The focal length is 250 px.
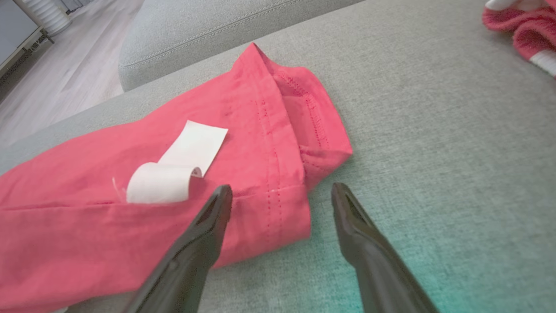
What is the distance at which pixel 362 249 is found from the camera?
7.3 centimetres

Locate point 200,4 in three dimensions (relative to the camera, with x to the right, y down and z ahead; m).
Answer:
(-0.141, -0.273, 0.453)

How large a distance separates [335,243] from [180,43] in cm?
44.8

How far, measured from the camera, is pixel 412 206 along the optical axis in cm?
11.0

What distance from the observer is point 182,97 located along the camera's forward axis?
0.657 feet

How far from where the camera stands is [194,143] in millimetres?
136

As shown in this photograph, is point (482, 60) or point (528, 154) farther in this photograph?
point (482, 60)

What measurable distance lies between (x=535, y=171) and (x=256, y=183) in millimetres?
125

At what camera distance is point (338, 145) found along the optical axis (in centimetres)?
13.1

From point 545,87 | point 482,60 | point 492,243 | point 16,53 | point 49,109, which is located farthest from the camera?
point 16,53

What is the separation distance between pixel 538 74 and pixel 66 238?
10.10 inches

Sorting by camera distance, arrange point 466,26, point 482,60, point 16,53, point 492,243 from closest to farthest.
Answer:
1. point 492,243
2. point 482,60
3. point 466,26
4. point 16,53

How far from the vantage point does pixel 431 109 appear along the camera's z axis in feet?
0.457

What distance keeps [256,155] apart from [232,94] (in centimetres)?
7.1

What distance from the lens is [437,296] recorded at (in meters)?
0.088

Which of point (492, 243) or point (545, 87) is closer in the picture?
point (492, 243)

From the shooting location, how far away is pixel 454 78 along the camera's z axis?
0.149 metres

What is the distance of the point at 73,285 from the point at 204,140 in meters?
0.089

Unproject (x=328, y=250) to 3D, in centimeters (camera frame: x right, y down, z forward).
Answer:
(2.2, 4.2, 10.7)

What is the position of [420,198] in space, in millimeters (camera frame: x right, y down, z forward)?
(65, 19, 111)

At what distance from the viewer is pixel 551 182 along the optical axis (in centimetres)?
10.0

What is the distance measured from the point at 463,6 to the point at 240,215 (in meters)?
0.239

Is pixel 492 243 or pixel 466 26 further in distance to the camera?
pixel 466 26
